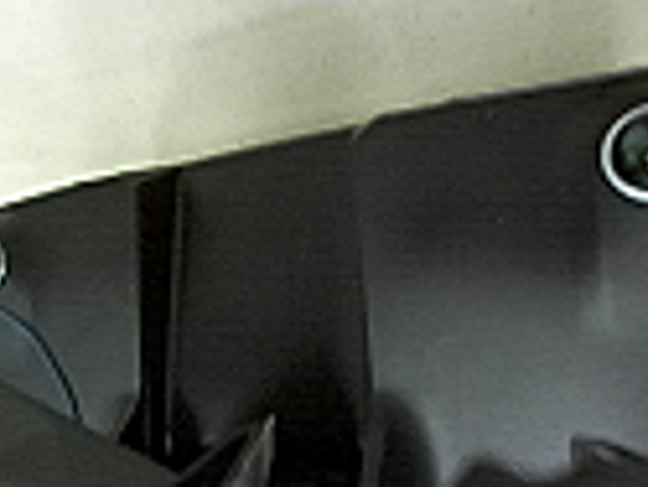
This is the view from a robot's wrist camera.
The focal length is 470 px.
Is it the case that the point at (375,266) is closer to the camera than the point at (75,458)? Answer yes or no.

No

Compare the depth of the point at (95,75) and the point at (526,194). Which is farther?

point at (95,75)

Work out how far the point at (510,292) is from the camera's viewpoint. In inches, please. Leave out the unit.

10.5

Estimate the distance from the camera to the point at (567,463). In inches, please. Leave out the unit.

9.7

